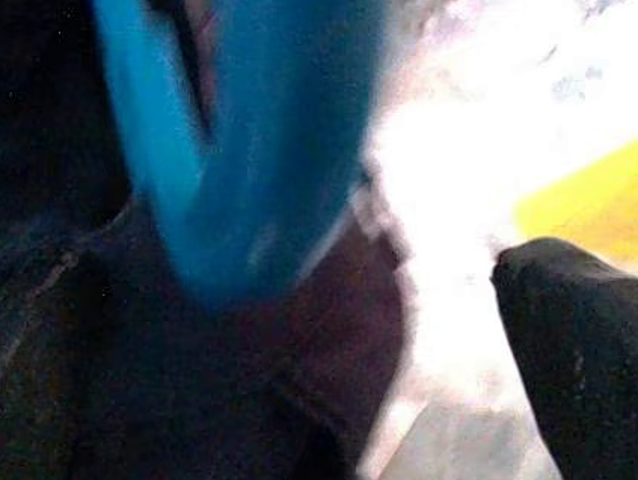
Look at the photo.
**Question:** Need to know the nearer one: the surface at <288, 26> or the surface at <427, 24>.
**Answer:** The surface at <288, 26>

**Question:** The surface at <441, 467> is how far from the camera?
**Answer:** 804 millimetres

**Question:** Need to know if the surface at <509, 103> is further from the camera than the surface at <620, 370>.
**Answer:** Yes

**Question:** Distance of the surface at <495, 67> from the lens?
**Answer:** 994 millimetres

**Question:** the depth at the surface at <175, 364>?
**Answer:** 85 millimetres

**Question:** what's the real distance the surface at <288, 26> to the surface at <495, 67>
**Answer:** 1022 millimetres

